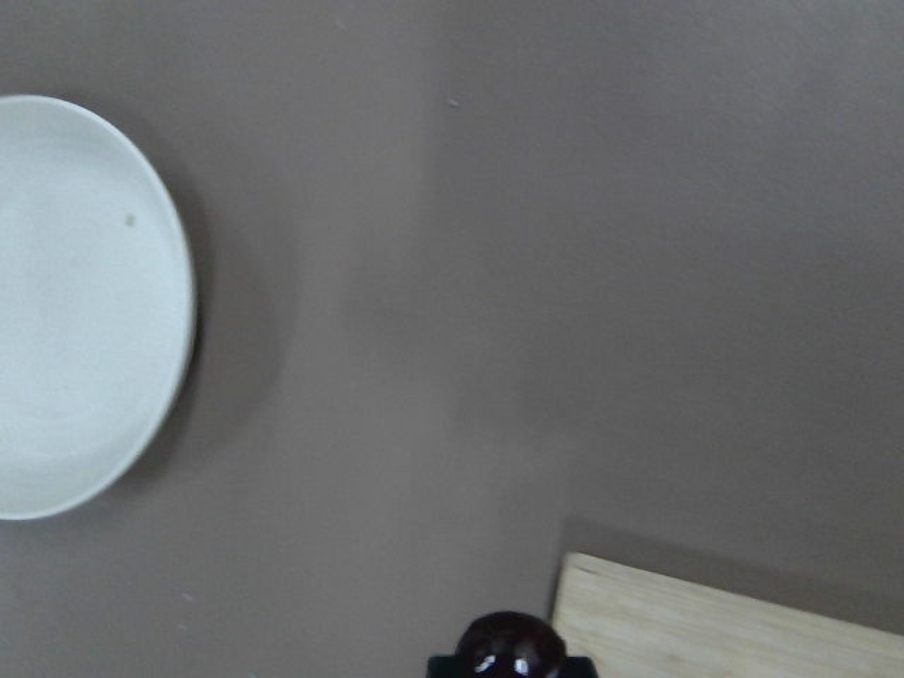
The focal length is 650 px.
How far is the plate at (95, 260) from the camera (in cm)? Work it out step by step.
Physical size ≈ 17.4 cm
Edge pixels: (97, 116), (97, 493)
Size in pixels = 493 − 116 = 377 px
Distance = focal length × physical size / size in pixels = 650 × 17.4 / 377 = 30.0 cm
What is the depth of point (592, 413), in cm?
26.9
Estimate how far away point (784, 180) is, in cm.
25.4
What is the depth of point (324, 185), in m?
0.300
